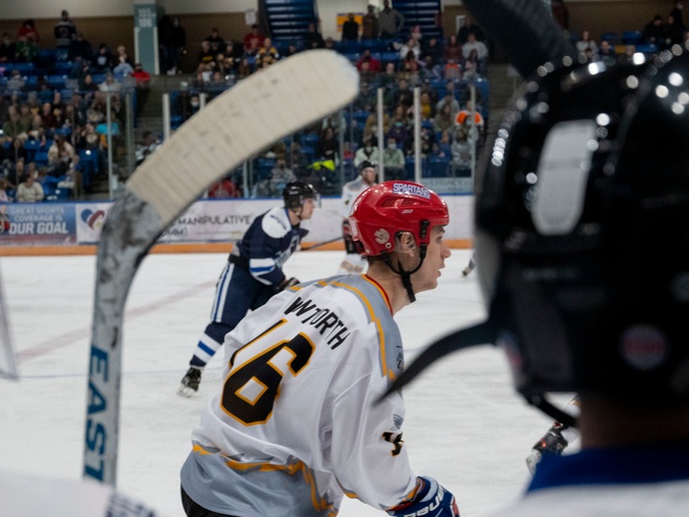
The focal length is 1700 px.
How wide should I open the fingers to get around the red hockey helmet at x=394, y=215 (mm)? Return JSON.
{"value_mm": 179}
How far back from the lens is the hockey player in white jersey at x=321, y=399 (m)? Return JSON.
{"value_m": 4.225}
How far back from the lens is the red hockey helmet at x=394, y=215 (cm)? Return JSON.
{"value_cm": 469.5}
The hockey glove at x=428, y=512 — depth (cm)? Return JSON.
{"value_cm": 423.6}
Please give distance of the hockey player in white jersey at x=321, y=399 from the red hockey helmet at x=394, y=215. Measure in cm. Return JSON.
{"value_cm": 70.9}
